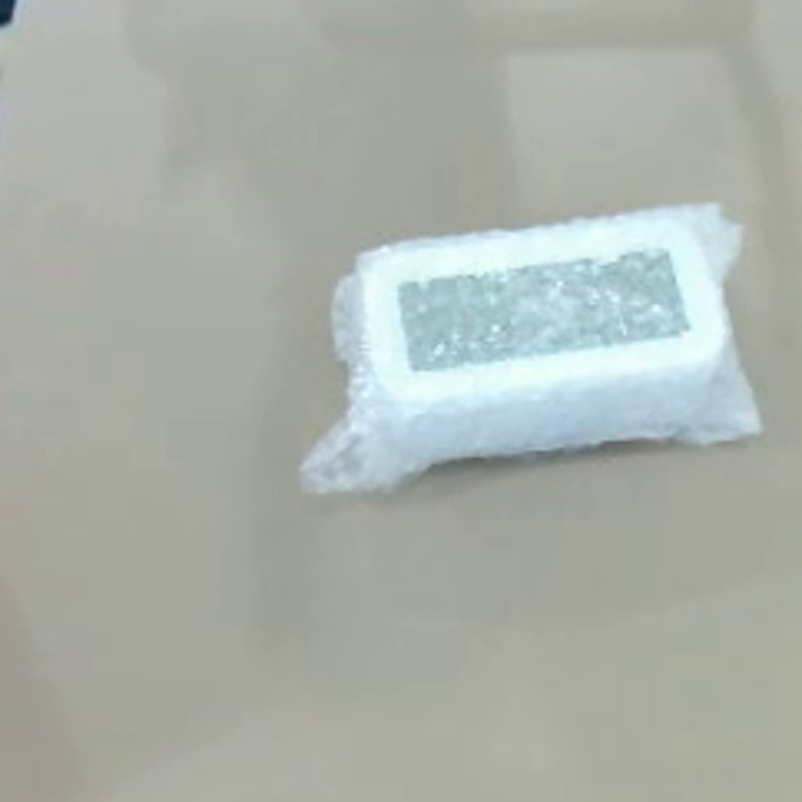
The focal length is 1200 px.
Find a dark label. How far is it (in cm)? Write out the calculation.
Location: (545, 346)
Opposite edges: (406, 327), (678, 290)
Size in pixels = sqrt((678 - 406)^2 + (327 - 290)^2) = 275 px
True size: about 10.8 cm
Depth = focal length * true size / size in pixels = 1200 * 10.8 / 275 = 47.1 cm
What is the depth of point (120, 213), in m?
0.560
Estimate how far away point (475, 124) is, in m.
0.557
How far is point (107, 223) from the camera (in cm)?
55.9
